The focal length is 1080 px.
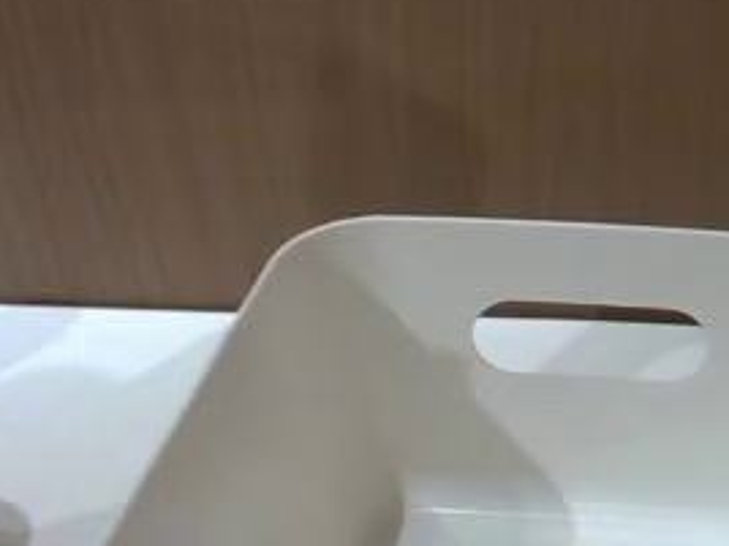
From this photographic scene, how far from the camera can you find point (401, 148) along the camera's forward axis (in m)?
0.466

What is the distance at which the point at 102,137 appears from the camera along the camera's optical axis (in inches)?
19.43

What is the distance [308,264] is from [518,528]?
0.122 m

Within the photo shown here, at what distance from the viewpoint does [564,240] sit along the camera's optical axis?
339 millimetres

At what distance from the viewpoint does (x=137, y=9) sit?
456 millimetres

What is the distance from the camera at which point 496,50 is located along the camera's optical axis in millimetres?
433

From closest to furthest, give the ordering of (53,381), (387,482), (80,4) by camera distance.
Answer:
(387,482) → (80,4) → (53,381)

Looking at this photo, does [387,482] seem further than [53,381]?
No

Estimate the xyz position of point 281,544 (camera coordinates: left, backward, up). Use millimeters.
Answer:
(24, -331, -82)

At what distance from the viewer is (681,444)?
0.363 metres

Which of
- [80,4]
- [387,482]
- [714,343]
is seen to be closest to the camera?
[714,343]

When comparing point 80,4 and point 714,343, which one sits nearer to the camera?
point 714,343

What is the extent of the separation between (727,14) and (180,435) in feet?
0.871

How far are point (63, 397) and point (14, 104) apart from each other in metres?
0.128

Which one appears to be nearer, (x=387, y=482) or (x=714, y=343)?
(x=714, y=343)

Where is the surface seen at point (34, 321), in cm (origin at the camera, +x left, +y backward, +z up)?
(15.4, -54.3, -2.4)

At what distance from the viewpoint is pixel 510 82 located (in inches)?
17.28

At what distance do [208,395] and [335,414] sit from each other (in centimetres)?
8.2

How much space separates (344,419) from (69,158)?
205mm

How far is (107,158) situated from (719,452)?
0.295m

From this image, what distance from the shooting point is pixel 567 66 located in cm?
43.0

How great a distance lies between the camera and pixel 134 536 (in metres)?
0.256

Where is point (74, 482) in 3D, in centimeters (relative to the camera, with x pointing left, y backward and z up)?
(11.0, -44.0, -8.2)
